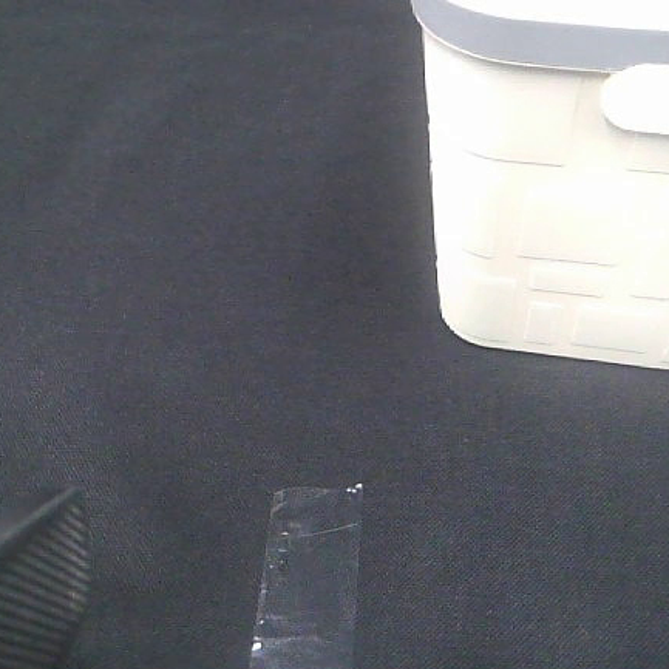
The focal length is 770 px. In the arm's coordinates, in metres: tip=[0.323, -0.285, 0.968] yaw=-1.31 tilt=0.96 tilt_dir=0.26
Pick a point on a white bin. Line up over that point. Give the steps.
White bin: pixel (651, 217)
Where the gripper would land: below the picture
Offset right in the picture ≈ 0.114 m
Offset up in the picture ≈ 0.183 m
Picture right, in the arm's axes = (cos(yaw), sin(yaw)) = (cos(-1.31), sin(-1.31)) = (0.258, -0.966)
Picture up, in the arm's axes = (-sin(yaw), cos(yaw)) = (0.966, 0.258)
Move = offset right × picture right + offset up × picture up = 0.114 × (0.258, -0.966) + 0.183 × (0.966, 0.258) = (0.206, -0.063) m
Goal = tip + move = (0.323, -0.285) + (0.206, -0.063) = (0.529, -0.348) m
Distance to move = √(0.206² + (-0.063)²) = 0.215 m
Lined up to begin with (within 0.02 m)? 0.215 ≥ 0.02, so no
